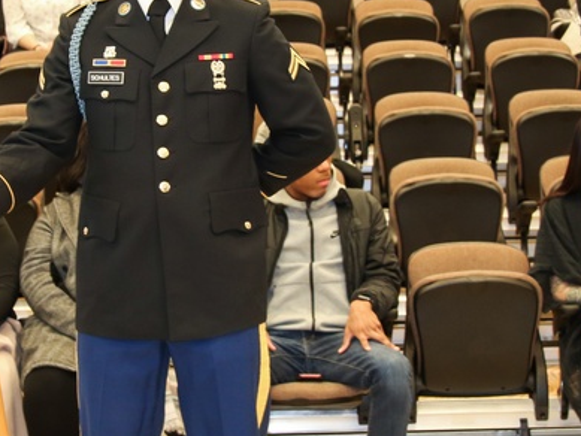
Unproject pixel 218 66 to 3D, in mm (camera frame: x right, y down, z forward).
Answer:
(-148, -312, 3073)

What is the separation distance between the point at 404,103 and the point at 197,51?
341cm

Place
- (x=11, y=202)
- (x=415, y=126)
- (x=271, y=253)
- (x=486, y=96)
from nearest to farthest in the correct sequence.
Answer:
(x=11, y=202) < (x=271, y=253) < (x=415, y=126) < (x=486, y=96)

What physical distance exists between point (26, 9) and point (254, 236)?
4.66 meters

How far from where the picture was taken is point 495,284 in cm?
475

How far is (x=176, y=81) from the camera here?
3.06 m

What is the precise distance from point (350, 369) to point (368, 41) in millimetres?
3695

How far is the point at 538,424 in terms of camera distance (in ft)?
16.0

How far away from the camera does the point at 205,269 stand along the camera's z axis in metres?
3.06

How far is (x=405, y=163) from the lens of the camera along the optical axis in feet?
18.9

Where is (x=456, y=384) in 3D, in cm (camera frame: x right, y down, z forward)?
(53, 53, 483)

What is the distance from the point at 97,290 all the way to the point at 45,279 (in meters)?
1.60

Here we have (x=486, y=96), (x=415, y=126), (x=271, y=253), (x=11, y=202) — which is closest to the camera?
(x=11, y=202)

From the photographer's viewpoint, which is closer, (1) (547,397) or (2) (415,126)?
(1) (547,397)

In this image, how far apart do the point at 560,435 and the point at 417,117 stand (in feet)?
5.64

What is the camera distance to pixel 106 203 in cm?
308

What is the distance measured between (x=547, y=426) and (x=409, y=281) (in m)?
0.63

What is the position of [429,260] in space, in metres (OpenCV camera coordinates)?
(0.46, 0.14, 5.02)

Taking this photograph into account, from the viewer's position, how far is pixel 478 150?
7.98 meters

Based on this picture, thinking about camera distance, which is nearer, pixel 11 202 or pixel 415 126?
pixel 11 202

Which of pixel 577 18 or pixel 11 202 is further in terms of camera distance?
pixel 577 18

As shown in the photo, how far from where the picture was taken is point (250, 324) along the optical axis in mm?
3135

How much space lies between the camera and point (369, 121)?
7107mm
